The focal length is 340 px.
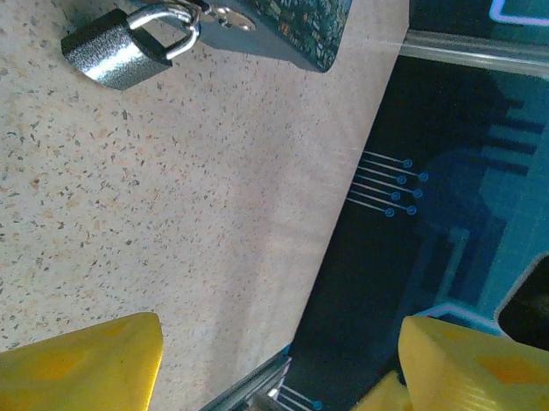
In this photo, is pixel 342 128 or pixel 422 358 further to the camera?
pixel 342 128

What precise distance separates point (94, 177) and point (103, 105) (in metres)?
0.034

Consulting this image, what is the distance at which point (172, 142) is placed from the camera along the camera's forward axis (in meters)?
0.205

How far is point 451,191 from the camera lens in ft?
2.232

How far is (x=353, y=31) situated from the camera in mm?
424

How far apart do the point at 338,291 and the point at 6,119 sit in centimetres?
67.5

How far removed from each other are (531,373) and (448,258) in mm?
668

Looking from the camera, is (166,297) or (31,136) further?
(166,297)

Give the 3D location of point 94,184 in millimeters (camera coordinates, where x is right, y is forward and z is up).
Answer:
(-88, 166, 10)

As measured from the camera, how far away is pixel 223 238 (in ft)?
0.984

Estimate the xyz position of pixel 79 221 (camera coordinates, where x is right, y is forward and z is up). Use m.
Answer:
(-0.095, 0.165, -0.008)

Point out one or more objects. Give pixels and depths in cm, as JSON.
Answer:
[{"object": "blue swirl-painted box", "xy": [296, 24], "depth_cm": 13.9}, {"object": "padlock", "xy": [115, 52], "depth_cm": 13.0}, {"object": "dark blue side wall", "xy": [449, 172], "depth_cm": 68.7}]

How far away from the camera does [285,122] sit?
335 mm

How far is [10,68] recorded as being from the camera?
120 millimetres

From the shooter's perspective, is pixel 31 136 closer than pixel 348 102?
Yes

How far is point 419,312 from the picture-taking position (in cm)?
66.2

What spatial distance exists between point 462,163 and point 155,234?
2.157 feet

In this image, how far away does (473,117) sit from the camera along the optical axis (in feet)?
2.261
